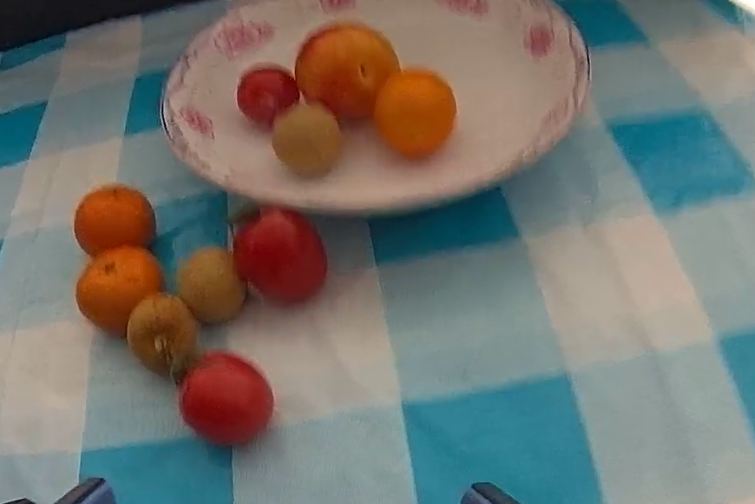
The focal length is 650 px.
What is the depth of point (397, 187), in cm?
24.1
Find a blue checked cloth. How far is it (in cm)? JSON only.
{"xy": [678, 330], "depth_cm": 18.9}
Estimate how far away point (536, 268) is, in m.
0.217
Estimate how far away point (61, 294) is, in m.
0.259
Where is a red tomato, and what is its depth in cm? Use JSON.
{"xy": [225, 394], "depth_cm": 19.5}
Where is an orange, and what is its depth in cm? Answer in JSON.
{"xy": [417, 107], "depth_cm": 22.9}
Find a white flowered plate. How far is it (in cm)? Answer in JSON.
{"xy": [514, 60], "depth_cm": 26.0}
